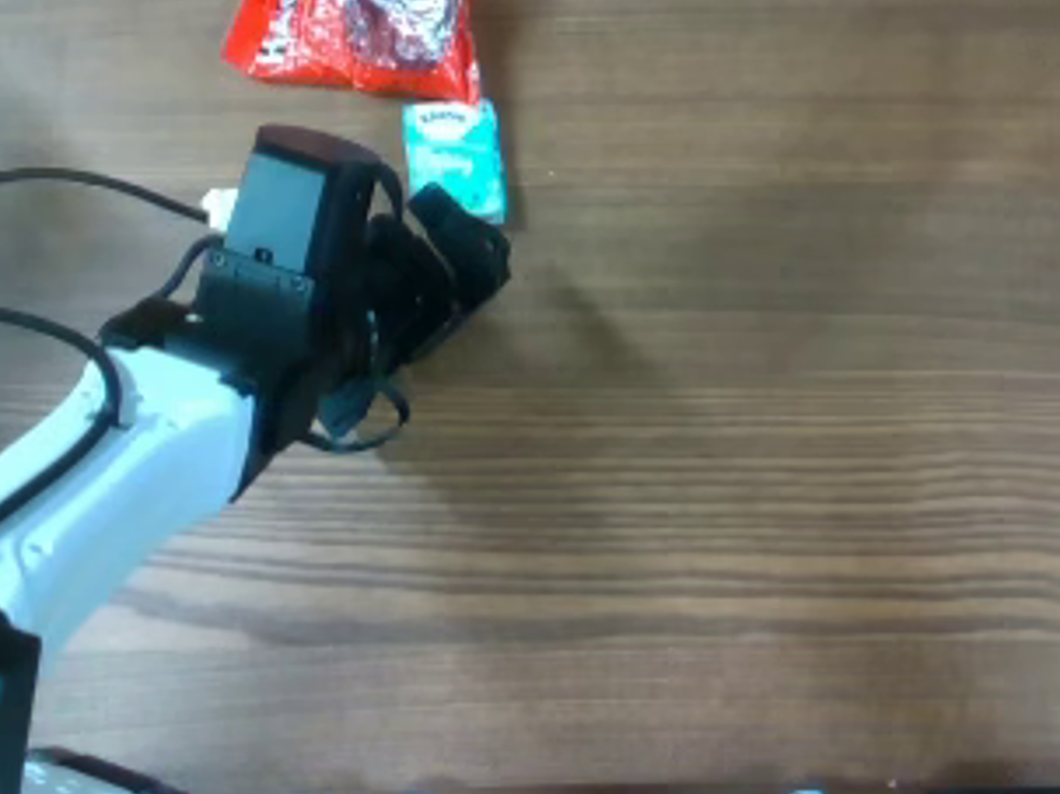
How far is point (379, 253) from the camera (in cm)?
80.0
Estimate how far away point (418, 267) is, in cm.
79.2
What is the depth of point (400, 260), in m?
0.795
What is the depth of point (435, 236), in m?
0.809
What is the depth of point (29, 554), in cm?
49.0
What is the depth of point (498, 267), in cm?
79.8
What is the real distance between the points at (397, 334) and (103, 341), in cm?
19.2
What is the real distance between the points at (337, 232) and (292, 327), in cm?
4.7
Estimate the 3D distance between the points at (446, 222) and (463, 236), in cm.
1.2
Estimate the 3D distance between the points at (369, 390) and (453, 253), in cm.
8.1
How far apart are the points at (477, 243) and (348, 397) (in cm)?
10.4
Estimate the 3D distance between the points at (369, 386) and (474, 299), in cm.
7.0
